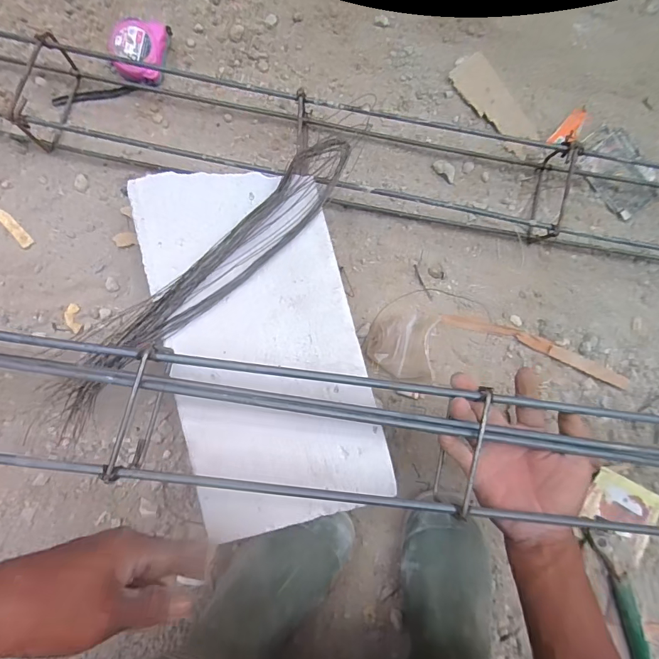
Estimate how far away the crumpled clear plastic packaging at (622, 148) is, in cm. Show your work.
Opposite edges: (588, 134), (644, 207)
True size ≈ 12.4 cm
Size in pixels = √((644 - 588)² + (207 - 134)²) = 92 px
Focal length ≈ 410 px
Distance = focal length · true size / size in pixels = 410 · 12.4 / 92 = 55.3 cm
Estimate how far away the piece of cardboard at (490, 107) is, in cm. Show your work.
Opposite edges: (458, 59), (537, 161)
True size ≈ 17.0 cm
Size in pixels = √((537 - 458)² + (161 - 59)²) = 129 px
Distance = focal length · true size / size in pixels = 410 · 17.0 / 129 = 54.0 cm
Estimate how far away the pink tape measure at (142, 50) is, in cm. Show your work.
Opposite edges: (144, 20), (132, 81)
True size ≈ 7.9 cm
Size in pixels = √((144 - 132)² + (81 - 20)²) = 62 px
Distance = focal length · true size / size in pixels = 410 · 7.9 / 62 = 52.2 cm
